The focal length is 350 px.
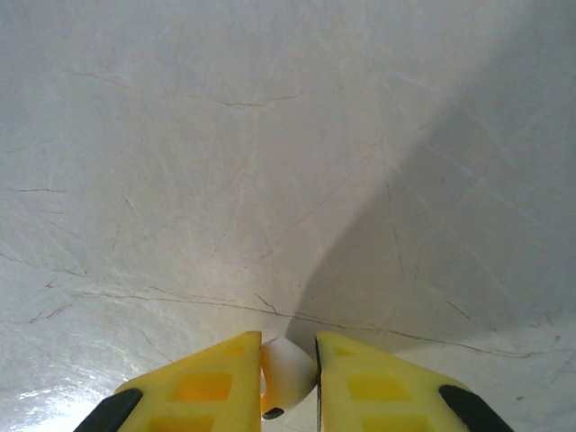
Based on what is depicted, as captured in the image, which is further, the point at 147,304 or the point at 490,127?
the point at 147,304

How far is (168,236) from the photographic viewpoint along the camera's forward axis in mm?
97

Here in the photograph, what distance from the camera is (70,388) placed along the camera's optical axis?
12.6cm

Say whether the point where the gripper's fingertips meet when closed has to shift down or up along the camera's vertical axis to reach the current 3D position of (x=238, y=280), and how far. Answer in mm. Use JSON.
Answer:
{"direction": "up", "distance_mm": 18}

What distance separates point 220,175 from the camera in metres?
0.09

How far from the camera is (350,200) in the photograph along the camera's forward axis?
0.08 meters

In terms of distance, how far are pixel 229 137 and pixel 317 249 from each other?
0.113 feet

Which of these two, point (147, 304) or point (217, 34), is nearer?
point (217, 34)

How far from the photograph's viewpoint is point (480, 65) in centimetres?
6.7

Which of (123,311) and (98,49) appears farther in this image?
(123,311)

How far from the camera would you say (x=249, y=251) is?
9.2 cm

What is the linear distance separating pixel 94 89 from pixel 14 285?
0.07 metres

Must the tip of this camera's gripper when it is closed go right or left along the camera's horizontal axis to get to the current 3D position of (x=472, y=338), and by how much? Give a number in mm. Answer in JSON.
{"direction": "right", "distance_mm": 43}

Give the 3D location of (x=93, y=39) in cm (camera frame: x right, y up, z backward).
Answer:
(-4.7, 4.4, -8.6)

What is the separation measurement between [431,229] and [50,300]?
0.388ft

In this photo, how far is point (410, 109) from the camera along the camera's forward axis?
73 millimetres

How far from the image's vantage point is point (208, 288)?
0.10 metres

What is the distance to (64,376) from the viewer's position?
12.4 centimetres

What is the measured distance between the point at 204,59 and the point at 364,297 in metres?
0.07

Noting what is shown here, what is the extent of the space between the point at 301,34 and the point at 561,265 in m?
0.07

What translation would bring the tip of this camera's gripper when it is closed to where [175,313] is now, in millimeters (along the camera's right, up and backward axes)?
(-33, 7, -11)

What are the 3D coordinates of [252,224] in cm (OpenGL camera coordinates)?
(-0.8, -0.2, -8.9)

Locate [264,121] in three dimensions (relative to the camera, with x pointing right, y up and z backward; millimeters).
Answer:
(-4, 22, -81)

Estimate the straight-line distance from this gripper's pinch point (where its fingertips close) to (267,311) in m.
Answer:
0.01

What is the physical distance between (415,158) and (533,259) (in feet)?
0.11
